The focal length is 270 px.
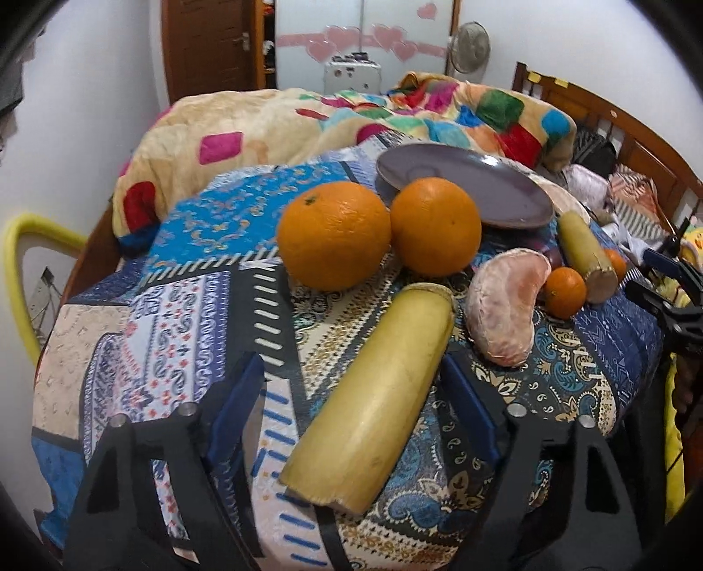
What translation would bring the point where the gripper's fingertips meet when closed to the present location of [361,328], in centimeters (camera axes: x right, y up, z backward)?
(0.5, 1.0, -1.5)

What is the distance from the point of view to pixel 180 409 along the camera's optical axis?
0.064 meters

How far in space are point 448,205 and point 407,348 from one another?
0.090 m

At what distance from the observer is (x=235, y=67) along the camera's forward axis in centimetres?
164.0

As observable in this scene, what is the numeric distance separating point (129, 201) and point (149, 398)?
52.8 cm

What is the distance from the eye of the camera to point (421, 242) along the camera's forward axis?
0.147 m

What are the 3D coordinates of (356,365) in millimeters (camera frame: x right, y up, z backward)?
(1, -33, -104)

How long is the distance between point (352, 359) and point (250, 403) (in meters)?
0.056

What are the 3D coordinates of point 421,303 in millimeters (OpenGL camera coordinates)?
(30, -9, -118)

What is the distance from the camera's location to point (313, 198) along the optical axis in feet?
0.459

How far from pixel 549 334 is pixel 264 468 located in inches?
6.94

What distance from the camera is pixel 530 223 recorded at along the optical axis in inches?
7.34

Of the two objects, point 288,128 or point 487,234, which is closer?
point 487,234

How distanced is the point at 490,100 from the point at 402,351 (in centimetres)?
85.7

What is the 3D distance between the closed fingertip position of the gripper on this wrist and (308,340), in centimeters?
2.5

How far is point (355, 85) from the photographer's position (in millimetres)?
1364

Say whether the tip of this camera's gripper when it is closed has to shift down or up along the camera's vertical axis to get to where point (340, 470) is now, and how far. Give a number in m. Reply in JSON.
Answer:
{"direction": "down", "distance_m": 0.024}

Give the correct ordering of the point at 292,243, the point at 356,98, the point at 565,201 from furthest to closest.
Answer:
1. the point at 356,98
2. the point at 565,201
3. the point at 292,243

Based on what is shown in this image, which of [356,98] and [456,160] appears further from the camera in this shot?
[356,98]

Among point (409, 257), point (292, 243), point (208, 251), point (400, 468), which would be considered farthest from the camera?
point (208, 251)

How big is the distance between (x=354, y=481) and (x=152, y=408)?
11.1 centimetres

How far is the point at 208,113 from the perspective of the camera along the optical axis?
482 mm

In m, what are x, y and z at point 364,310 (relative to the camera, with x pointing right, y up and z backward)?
(0.006, -0.015, -0.154)

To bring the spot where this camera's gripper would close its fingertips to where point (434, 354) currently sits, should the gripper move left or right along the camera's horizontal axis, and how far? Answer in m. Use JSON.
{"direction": "right", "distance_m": 0.034}

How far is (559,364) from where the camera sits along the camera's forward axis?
0.120 meters

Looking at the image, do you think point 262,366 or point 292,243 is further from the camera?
point 292,243

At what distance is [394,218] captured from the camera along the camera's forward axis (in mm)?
154
